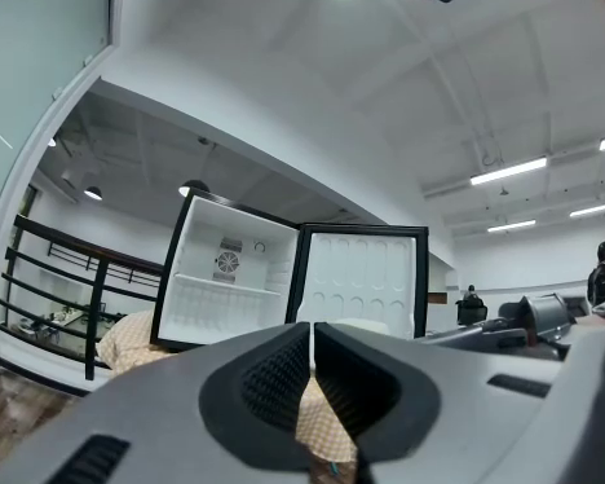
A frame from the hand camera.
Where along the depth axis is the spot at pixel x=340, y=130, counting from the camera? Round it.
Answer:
Approx. 2.4 m.
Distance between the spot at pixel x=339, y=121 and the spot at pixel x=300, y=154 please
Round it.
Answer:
Approx. 1.0 m.
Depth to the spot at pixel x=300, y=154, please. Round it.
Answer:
Approx. 1.9 m.
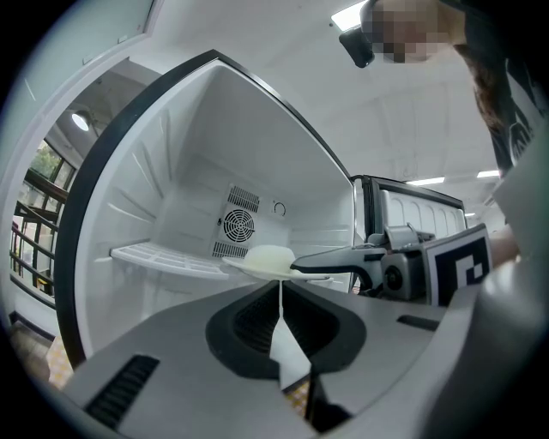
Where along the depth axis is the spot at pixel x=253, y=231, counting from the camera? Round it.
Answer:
Approx. 0.3 m.
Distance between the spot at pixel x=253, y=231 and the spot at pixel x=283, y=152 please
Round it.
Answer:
Approx. 0.2 m.
